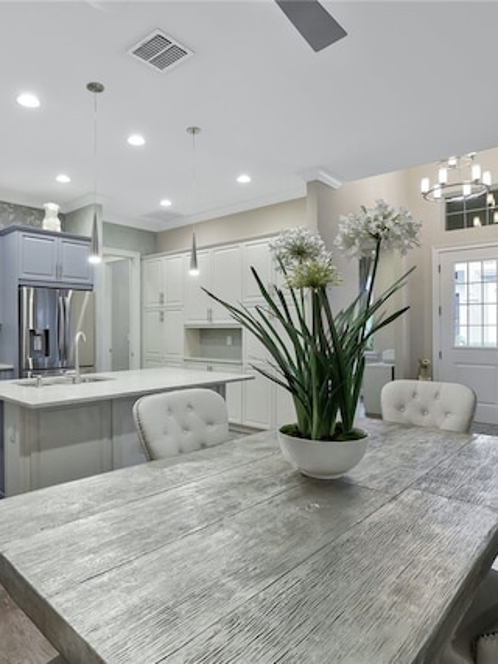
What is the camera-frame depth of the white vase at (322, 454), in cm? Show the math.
Edges: (277, 437), (367, 445)
Physical size across the view ≈ 27.4 cm
Size in pixels = √((367 - 277)² + (445 - 437)²) = 90 px
Focal length ≈ 440 px
Distance = focal length × physical size / size in pixels = 440 × 27.4 / 90 = 134.0 cm
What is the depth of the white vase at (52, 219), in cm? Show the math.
Edges: (51, 202), (51, 231)
Physical size across the view ≈ 33.3 cm
Size in pixels = 231 - 202 = 29 px
Distance = focal length × physical size / size in pixels = 440 × 33.3 / 29 = 505.2 cm
